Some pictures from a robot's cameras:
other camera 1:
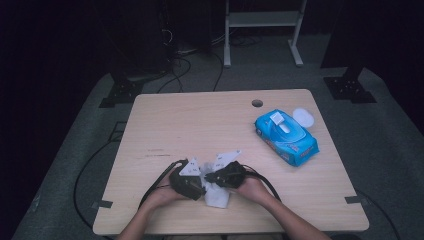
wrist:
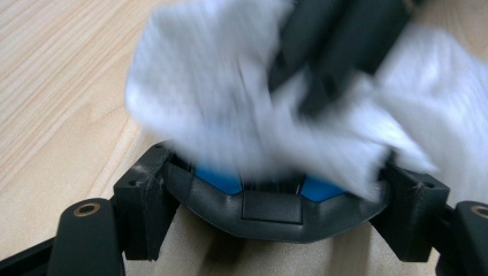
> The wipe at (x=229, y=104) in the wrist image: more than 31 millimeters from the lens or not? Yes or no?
yes
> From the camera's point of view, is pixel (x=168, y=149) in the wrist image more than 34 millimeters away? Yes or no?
yes
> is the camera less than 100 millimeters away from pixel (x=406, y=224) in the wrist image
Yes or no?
yes
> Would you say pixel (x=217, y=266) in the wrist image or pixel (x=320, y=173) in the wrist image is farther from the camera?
pixel (x=217, y=266) in the wrist image
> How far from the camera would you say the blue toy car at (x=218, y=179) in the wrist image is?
approx. 72 millimeters
